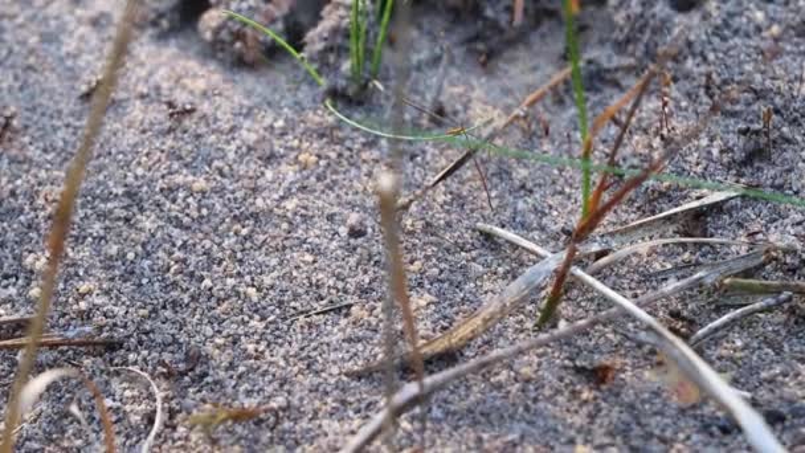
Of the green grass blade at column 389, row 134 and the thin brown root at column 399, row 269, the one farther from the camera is the green grass blade.
